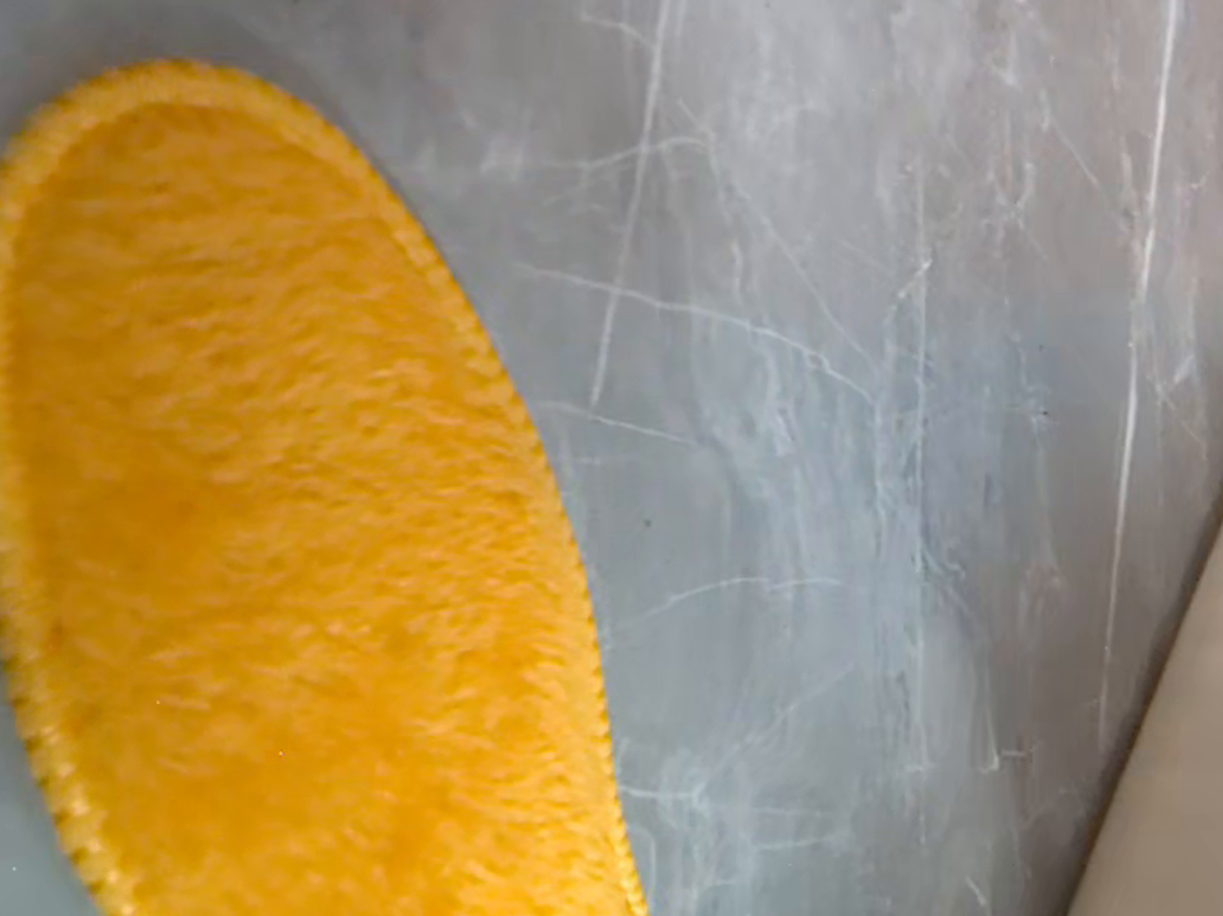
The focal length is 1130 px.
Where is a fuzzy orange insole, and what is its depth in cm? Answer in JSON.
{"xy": [272, 531], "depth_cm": 14.4}
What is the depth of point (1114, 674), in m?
0.351
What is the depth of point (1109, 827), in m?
0.339
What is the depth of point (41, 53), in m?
0.127
